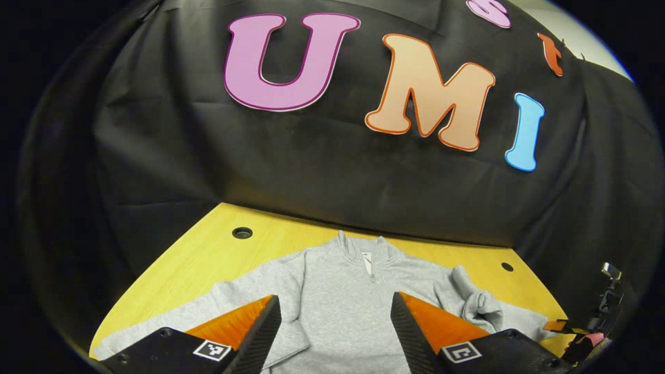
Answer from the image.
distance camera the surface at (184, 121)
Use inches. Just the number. 19.3
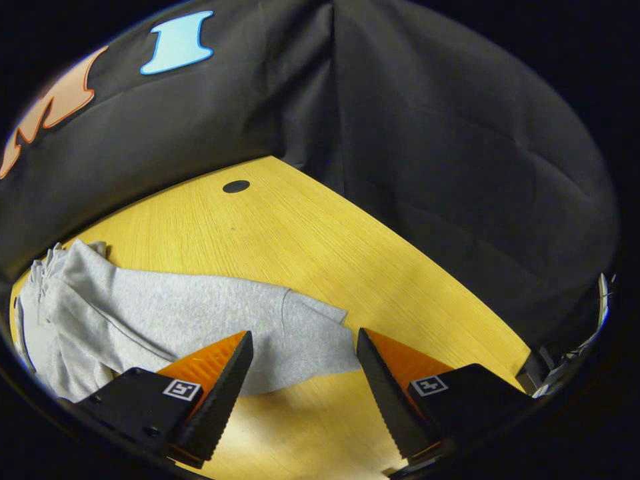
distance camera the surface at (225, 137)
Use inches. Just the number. 17.0
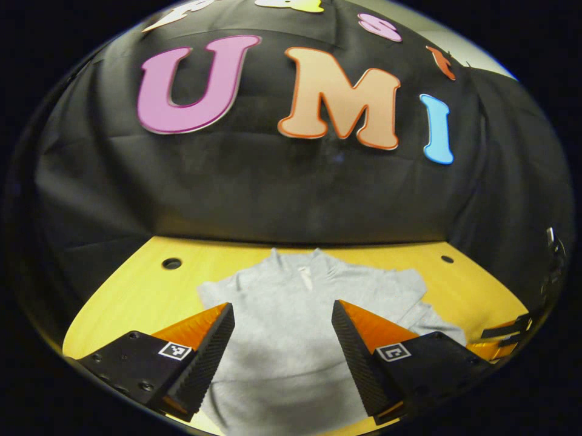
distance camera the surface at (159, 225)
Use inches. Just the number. 17.8
